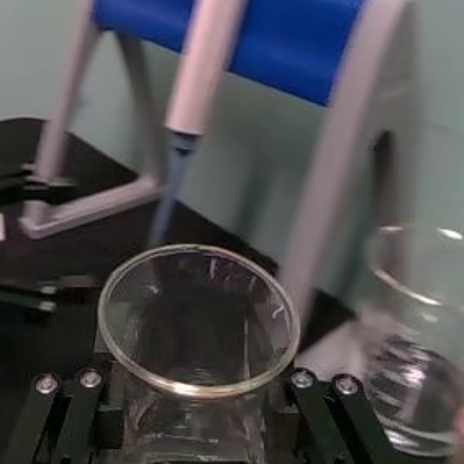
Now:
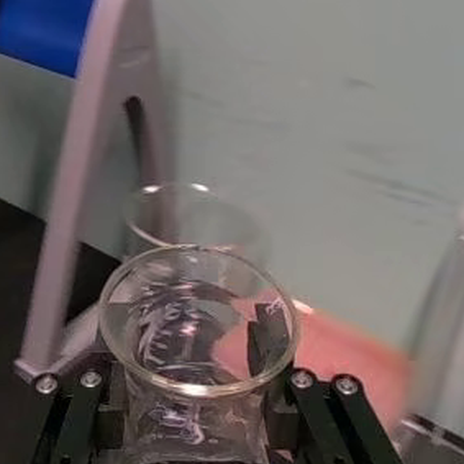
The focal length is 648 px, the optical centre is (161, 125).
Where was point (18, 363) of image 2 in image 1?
hidden
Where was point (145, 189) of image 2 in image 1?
[384, 228]
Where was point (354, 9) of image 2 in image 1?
out of view
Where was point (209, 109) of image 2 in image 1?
[460, 146]
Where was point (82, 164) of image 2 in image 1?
[330, 200]
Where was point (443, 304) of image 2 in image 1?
out of view
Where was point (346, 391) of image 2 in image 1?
on the gripper
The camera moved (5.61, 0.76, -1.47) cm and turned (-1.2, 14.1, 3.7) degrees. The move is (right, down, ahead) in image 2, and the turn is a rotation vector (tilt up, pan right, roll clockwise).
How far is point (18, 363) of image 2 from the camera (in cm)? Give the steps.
In image 1: hidden, so can't triangulate
Depth by eye ≈ 44.4 cm
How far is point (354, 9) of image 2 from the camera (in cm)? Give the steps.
In image 1: out of view, so can't triangulate
Depth by eye ≈ 40.6 cm
